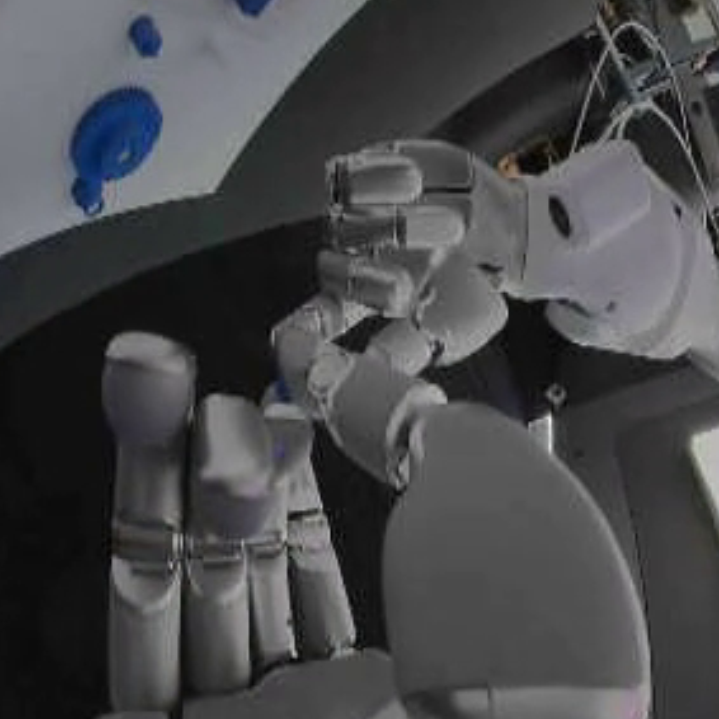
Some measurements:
Point x=222, y=283 is at a depth of 34.8 in.
Point x=303, y=275 lies at a distance from point x=199, y=237 of about 29.6 in.
The estimated distance from point x=593, y=402 to point x=438, y=77 is 118.5 in.
As far as I can tell, point x=199, y=237 is 16.8 in from the camera.
In this image, the depth of point x=593, y=402 is roughly 104.4 in.
